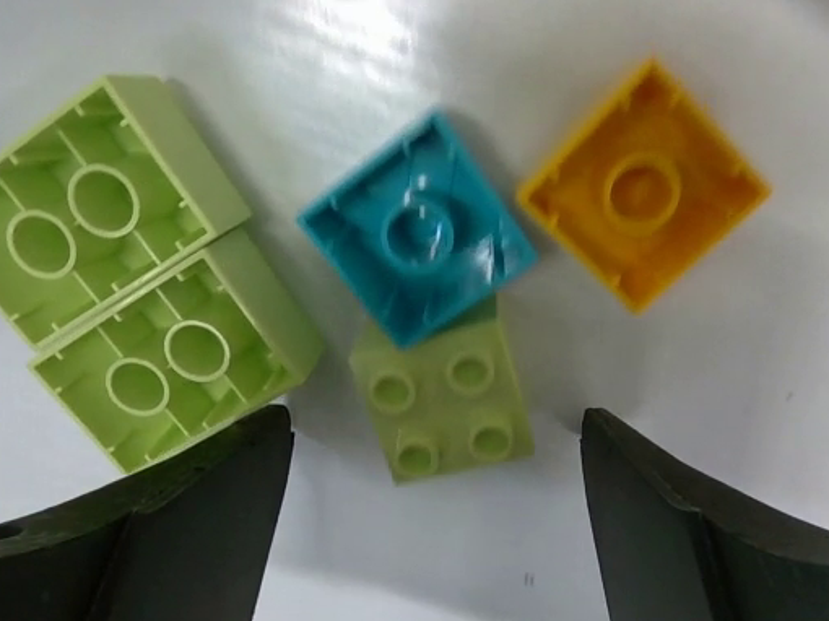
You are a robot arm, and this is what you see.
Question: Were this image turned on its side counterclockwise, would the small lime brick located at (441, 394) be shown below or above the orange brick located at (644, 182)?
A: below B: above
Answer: A

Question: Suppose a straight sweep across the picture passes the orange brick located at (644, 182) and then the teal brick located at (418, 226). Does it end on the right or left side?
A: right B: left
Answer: B

